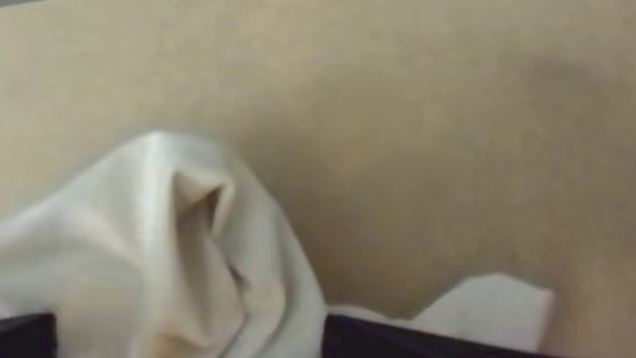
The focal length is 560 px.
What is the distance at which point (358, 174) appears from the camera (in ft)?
0.557

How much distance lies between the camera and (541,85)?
0.178 m

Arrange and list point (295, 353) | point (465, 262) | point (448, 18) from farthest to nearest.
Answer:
point (448, 18), point (465, 262), point (295, 353)

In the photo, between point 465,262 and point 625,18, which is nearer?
point 465,262

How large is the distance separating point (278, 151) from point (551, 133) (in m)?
0.090

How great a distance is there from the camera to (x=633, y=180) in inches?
6.72

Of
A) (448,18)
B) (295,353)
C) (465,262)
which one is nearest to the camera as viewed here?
(295,353)

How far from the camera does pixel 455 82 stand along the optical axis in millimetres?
178

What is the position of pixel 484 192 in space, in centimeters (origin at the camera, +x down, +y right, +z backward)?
(0.4, 5.2, -16.9)

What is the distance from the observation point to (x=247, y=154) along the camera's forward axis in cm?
17.1

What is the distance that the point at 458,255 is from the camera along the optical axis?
0.164 m

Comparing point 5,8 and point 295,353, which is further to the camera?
point 5,8

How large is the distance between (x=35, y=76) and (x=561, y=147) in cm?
18.1

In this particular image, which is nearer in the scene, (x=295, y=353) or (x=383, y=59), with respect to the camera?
(x=295, y=353)

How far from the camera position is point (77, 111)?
174 millimetres

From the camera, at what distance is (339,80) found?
177 millimetres

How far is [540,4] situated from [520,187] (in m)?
0.069

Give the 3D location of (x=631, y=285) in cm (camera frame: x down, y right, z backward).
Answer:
(3.3, 10.5, -16.2)

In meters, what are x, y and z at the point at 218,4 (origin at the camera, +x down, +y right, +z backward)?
(-0.060, -0.033, -0.184)

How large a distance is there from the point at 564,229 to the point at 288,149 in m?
0.092

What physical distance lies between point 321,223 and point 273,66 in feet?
0.173

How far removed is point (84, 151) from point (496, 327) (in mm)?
137

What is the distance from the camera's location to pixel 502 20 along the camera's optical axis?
18.4 cm
